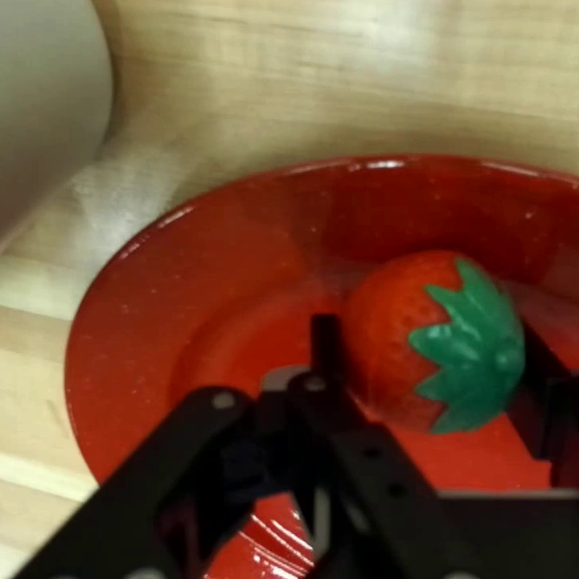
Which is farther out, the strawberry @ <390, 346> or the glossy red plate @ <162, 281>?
glossy red plate
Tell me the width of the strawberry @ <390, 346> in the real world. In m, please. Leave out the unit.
0.041
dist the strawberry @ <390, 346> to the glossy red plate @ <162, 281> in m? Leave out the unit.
0.073
